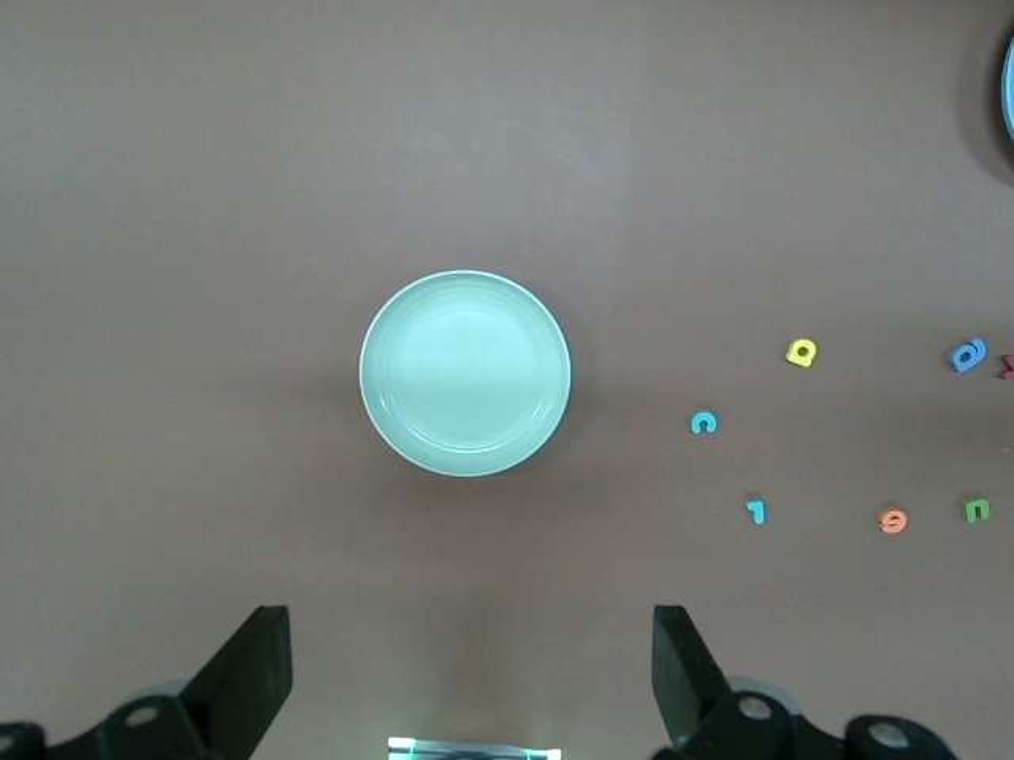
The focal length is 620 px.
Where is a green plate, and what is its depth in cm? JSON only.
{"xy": [463, 360], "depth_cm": 59.4}
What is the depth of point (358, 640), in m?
0.664
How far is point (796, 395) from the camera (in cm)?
61.1
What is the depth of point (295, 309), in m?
0.587
